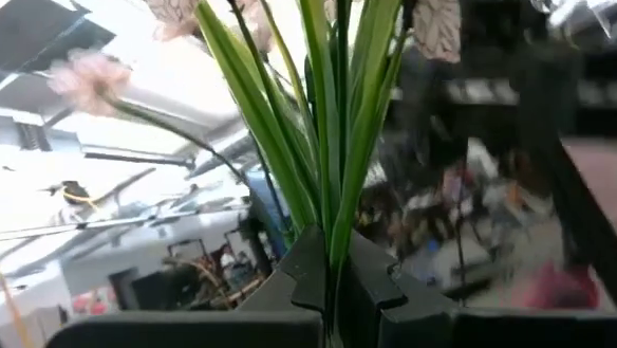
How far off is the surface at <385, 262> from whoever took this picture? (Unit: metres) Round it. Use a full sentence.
In this image, the depth of the surface at <385, 262> is roughly 0.07 metres.

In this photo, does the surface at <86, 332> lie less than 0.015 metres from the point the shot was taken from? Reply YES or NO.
NO

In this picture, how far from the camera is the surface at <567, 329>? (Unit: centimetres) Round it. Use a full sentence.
In camera coordinates, the surface at <567, 329> has a depth of 3 centimetres.

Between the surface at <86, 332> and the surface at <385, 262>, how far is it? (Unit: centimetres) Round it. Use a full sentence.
The segment joining the surface at <385, 262> and the surface at <86, 332> has a length of 6 centimetres.

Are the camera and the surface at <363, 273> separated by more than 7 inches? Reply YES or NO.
NO

